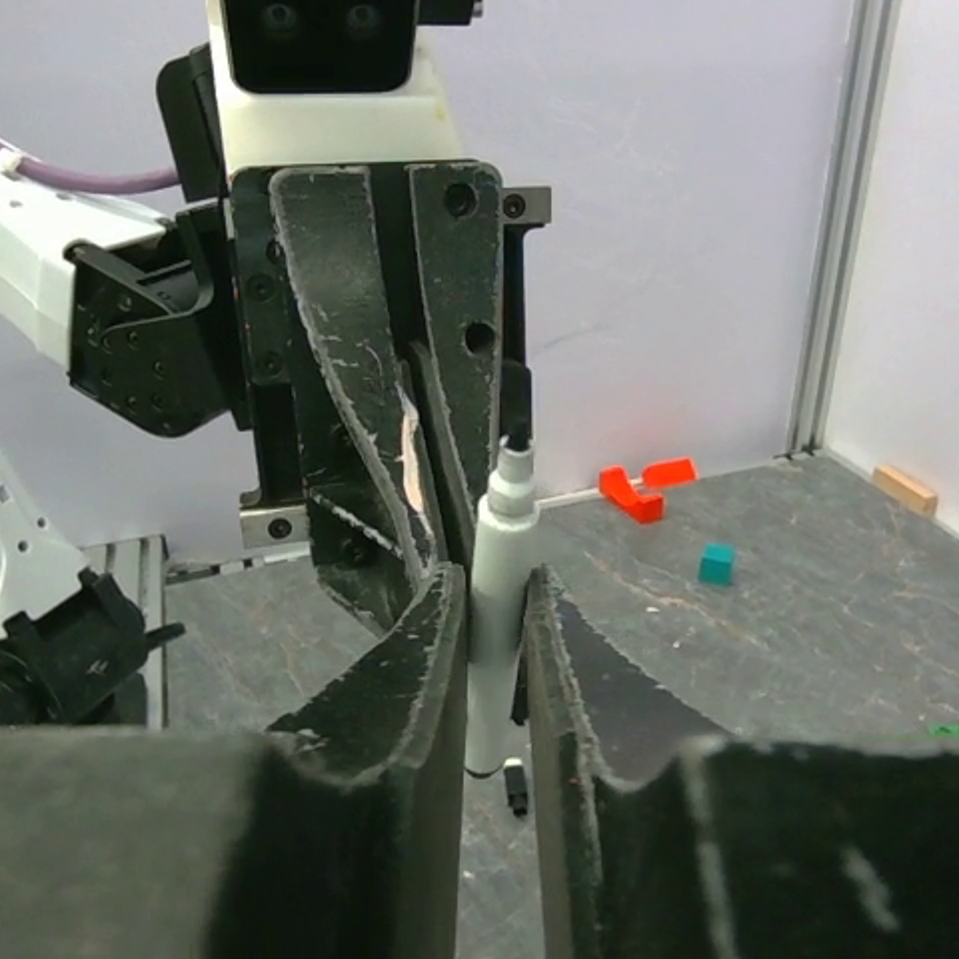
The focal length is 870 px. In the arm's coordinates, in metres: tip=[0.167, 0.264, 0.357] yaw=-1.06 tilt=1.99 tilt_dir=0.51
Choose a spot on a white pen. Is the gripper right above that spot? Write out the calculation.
White pen: pixel (508, 510)
Where the gripper would land: below the image
Offset right in the image ≈ 0.002 m
Offset up in the image ≈ -0.018 m (measured in the arm's xy plane; from this camera angle, the point appears above the landing spot)
Image right, in the arm's axes = (cos(yaw), sin(yaw)) = (cos(-1.06), sin(-1.06)) = (0.489, -0.872)
Image up, in the arm's axes = (-sin(yaw), cos(yaw)) = (0.872, 0.489)
Move = offset right × image right + offset up × image up = 0.002 × (0.489, -0.872) + (-0.018) × (0.872, 0.489) = (-0.015, -0.011) m
Goal = tip + move = (0.167, 0.264) + (-0.015, -0.011) = (0.152, 0.253) m
Distance to move = √((-0.015)² + (-0.011)²) = 0.019 m
Lined up (within 0.02 m)? 0.019 < 0.02, so yes
